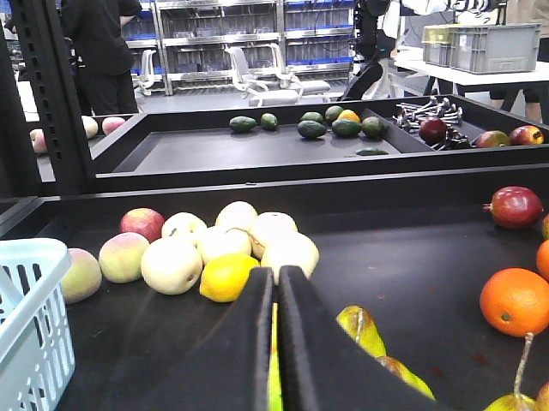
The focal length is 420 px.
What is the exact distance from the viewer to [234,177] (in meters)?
0.927

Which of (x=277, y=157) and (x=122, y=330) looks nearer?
(x=122, y=330)

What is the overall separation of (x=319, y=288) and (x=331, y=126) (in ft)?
3.305

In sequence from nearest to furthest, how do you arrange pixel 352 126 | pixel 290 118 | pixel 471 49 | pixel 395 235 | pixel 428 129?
pixel 395 235 < pixel 428 129 < pixel 352 126 < pixel 290 118 < pixel 471 49

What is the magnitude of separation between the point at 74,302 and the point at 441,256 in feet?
1.839

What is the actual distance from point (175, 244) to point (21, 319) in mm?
275

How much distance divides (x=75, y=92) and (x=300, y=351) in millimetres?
893

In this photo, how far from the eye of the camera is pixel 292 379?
0.268ft

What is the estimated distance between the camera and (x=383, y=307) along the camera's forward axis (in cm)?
56.9

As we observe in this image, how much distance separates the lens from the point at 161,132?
5.194ft

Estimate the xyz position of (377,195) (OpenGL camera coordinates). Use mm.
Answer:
(210, -6, -843)

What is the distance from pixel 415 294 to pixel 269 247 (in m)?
0.212

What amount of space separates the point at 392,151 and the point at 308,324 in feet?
3.951

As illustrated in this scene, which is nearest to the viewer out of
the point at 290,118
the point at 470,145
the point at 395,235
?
the point at 395,235

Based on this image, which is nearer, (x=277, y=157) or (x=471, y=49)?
(x=277, y=157)

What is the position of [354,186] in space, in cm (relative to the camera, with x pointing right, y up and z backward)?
(16.3, 1.2, -83.3)

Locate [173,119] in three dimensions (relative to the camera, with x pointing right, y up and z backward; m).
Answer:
(-0.365, 0.273, -1.587)

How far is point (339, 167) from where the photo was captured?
929 mm

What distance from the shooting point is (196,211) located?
83.7 cm

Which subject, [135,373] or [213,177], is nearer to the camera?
[135,373]

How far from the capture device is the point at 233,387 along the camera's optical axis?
63mm

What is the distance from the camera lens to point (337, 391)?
0.063 m

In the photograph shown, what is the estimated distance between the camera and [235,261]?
0.594 metres
